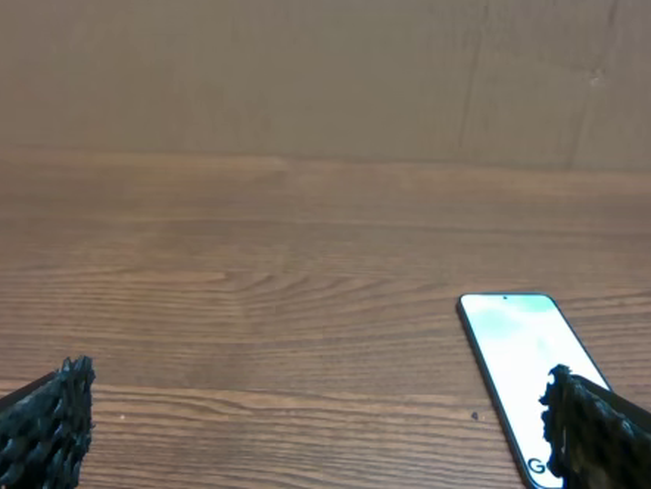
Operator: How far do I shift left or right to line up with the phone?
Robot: Right 139 mm.
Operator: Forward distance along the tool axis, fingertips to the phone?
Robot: 192 mm.
